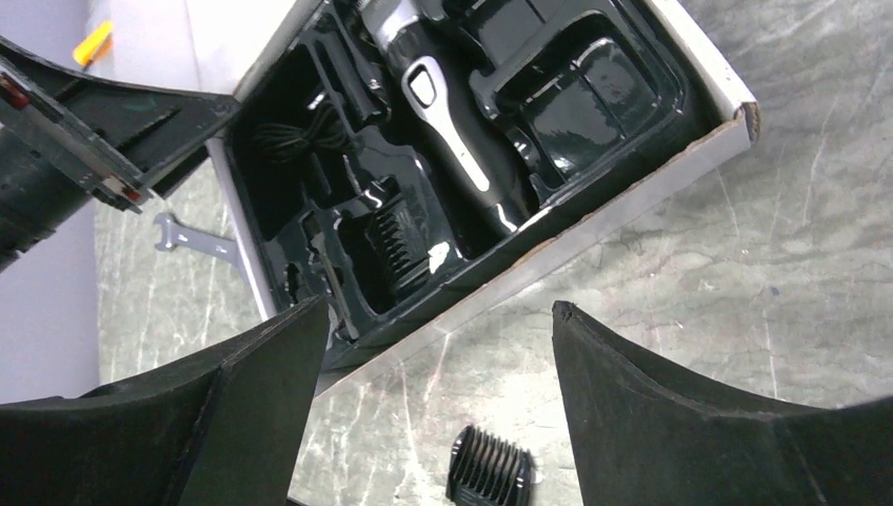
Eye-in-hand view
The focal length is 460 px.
Input: In a left-right flipped copy of this picture, which side would the wrench at (178, 236) be on relative to the ribbed black comb attachment at (491, 466), left or right?
Output: Right.
Input: Suppose I mirror this picture across its vertical axis. Would the wrench at (178, 236) then appear on the right or left?
Output: Right.
Input: Sweeping your gaze down the frame from its upper edge, which would you notice first, the wrench at (178, 236) or the ribbed black comb attachment at (491, 466)?
Output: The wrench.
Input: After mirroring the image left-to-right, which would appear higher, the ribbed black comb attachment at (491, 466) or the wrench at (178, 236)?
Output: The wrench.
